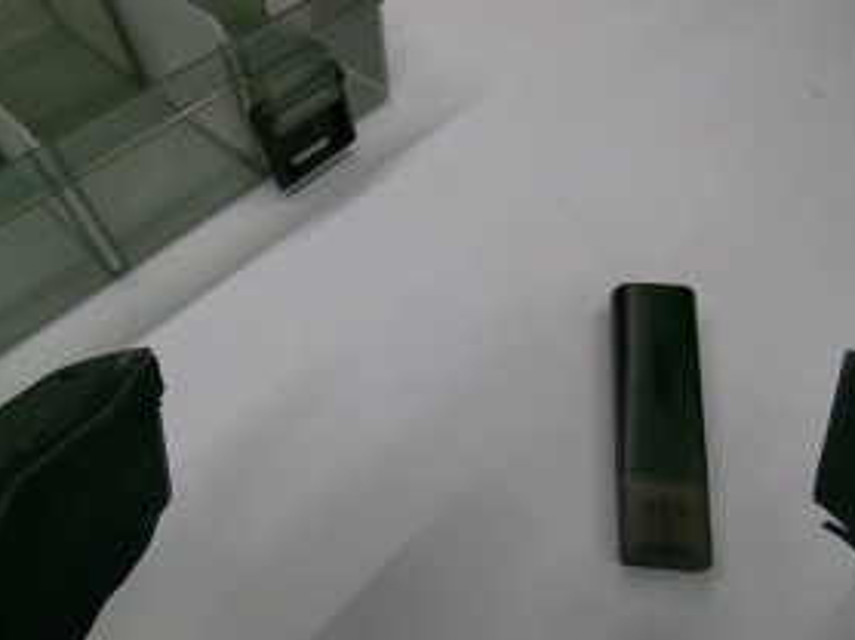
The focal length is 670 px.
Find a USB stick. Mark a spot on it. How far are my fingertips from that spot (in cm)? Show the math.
Where the fingertips would meet: at (503, 413), depth ≈ 11.4 cm
USB stick: at (662, 426), depth ≈ 13.1 cm
Ahead = object depth - fingertip depth = 13.1 - 11.4 = 1.7 cm
Right of the fingertips ≈ 3.3 cm
Down from the fingertips ≈ 0.4 cm
Distance = √(ahead² + right² + down²) = √(1.7² + 3.3² + 0.4²) = 3.7 cm
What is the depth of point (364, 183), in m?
0.18
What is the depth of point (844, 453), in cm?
7.9
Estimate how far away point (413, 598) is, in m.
0.12
